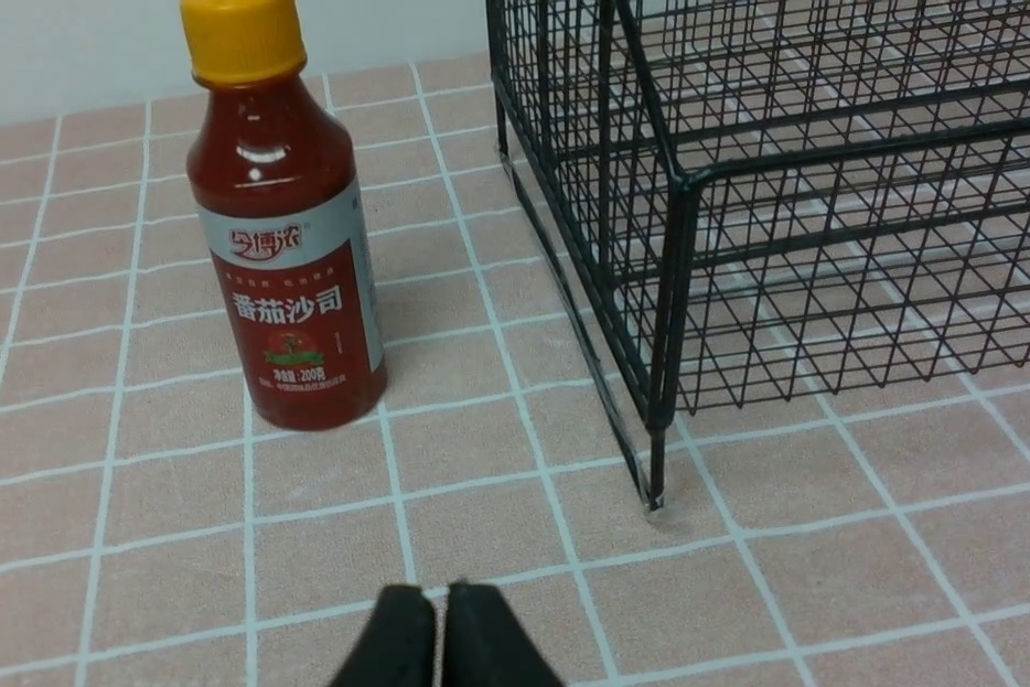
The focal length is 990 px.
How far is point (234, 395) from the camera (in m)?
0.357
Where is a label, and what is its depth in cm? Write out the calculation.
Position in the image: (293, 257)
Endpoints: (227, 306), (372, 279)
Size in the image = √((372 - 227)² + (306 - 279)²) = 147 px
True size ≈ 4.6 cm
Distance = focal length · true size / size in the image = 990 · 4.6 / 147 = 31.0 cm
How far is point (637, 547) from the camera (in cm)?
29.1
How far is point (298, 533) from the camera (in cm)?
30.6
